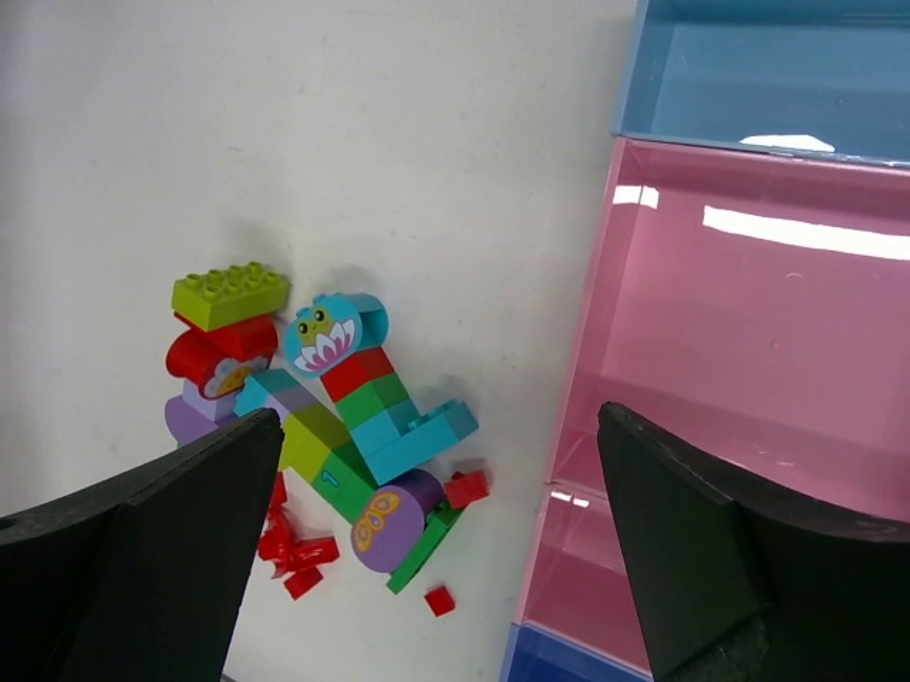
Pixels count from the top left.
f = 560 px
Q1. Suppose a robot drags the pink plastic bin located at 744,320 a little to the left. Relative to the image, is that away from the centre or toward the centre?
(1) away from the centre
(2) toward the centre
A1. 2

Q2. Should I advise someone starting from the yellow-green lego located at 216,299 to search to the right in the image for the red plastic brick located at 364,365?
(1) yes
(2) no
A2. 1

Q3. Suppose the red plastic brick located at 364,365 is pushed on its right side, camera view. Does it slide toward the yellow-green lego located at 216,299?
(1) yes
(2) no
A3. 1

